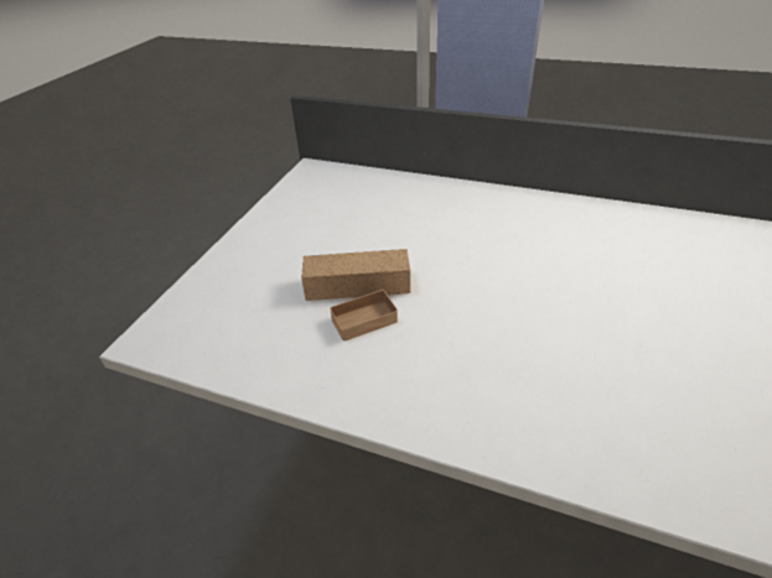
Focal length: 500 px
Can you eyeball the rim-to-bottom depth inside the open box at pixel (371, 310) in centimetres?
2.6

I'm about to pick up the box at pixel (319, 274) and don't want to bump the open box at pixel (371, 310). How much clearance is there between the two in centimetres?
1.5

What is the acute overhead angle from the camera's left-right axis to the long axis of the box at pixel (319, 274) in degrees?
4

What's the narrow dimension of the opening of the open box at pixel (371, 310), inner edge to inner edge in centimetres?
5.9

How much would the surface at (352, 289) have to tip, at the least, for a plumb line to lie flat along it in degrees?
0

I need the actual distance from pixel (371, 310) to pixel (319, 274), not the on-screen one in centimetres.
11.3

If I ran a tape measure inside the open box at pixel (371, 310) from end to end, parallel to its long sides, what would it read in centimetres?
10.1

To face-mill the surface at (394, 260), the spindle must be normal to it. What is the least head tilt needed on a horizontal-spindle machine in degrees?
90

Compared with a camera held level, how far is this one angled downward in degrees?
41

